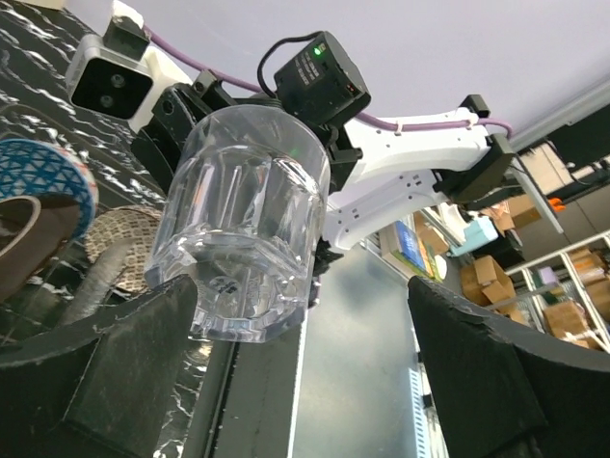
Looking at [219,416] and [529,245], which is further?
[529,245]

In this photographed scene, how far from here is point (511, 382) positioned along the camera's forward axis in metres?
0.077

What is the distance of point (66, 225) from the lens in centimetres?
34.7

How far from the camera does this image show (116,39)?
227 mm

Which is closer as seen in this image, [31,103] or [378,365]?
[31,103]

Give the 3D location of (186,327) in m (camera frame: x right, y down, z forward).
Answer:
(-0.045, 0.037, 0.142)

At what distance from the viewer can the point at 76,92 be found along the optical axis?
235mm

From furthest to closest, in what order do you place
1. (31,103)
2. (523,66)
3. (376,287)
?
(376,287) > (523,66) > (31,103)

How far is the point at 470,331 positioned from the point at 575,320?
414.5cm

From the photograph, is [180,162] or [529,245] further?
[529,245]

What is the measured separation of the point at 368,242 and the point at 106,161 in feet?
2.261

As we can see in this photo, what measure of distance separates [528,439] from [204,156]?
145 mm

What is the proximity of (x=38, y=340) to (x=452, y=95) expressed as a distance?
0.845 m

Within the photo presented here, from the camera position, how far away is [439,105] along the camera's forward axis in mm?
798

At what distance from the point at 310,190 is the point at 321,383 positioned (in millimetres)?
574

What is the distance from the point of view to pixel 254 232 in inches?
5.43

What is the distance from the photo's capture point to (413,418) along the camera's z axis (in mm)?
804

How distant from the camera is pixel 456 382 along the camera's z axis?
0.103 m

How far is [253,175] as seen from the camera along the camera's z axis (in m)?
0.153

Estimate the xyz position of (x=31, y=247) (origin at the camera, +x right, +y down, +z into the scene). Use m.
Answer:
(-0.234, 0.016, 0.317)

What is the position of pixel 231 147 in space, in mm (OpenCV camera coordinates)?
(-32, -35, 163)

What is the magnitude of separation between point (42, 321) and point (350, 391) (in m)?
0.519

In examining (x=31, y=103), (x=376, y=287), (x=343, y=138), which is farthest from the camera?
(x=376, y=287)
